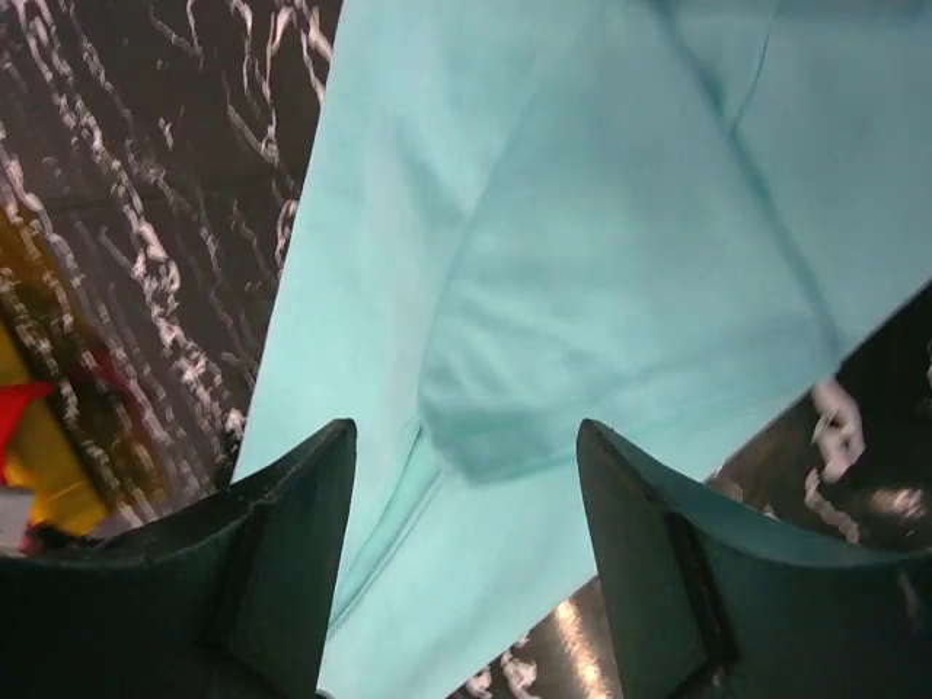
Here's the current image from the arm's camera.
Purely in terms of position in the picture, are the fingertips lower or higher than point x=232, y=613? higher
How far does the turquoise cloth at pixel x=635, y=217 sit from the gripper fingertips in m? 0.109 m
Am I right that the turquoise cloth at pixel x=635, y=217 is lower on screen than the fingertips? no
